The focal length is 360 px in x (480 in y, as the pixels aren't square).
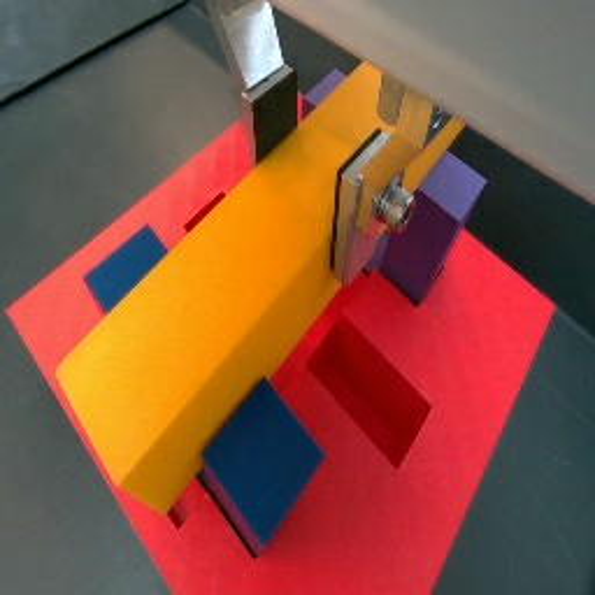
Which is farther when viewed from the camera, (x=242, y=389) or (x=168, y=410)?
(x=242, y=389)

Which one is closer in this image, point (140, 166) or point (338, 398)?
point (338, 398)

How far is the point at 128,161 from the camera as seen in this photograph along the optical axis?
324mm

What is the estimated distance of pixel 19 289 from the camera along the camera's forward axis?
0.869 feet

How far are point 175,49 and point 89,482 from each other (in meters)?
0.340

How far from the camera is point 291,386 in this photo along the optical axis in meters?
0.191

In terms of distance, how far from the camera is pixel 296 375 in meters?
0.194

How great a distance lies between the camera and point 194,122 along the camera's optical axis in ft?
1.149

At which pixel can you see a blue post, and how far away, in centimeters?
(270,456), 12.3 centimeters

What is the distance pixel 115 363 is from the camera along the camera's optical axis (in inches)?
4.10

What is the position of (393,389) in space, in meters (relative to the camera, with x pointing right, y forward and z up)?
(0.060, 0.211, -0.040)

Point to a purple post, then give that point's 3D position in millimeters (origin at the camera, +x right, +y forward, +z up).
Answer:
[435, 221], at (72, 179, 28)

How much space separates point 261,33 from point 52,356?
0.529ft

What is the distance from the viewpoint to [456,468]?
17.8 centimetres

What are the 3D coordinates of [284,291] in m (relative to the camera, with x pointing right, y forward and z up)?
(-0.002, 0.117, 0.001)

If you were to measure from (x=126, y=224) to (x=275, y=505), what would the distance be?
17.2 cm

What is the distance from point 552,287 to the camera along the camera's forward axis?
28.6 centimetres

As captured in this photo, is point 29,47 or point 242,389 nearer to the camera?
point 242,389

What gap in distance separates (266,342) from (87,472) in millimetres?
163
